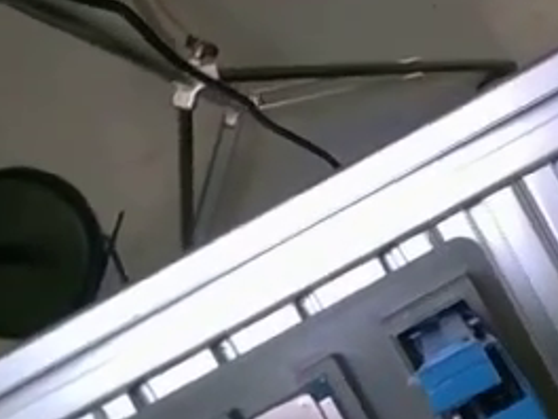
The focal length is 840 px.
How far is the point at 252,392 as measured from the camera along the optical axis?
1.125 ft

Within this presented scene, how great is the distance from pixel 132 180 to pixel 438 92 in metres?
0.42

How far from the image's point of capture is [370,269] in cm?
35.0

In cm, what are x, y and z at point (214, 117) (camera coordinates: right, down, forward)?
(-8.1, -12.2, 115.9)

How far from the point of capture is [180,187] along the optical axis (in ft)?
3.77

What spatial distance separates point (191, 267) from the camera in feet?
1.19

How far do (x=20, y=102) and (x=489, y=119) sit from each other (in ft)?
3.19

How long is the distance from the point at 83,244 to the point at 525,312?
870 millimetres

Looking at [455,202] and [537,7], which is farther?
[537,7]

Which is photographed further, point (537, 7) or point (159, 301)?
point (537, 7)

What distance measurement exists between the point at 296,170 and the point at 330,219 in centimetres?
77.9

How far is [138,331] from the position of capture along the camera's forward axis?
1.189 feet

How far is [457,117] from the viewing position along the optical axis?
1.134ft

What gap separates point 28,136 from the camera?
1202mm

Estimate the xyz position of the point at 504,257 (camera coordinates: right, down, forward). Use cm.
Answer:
(9.3, 2.0, 33.8)

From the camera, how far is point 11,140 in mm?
1206

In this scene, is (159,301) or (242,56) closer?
(159,301)

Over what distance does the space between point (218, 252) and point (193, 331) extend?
34 mm

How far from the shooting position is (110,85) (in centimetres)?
118.7

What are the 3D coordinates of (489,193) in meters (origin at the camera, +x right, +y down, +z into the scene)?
(0.087, -0.007, 0.341)

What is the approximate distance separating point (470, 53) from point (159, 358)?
861mm
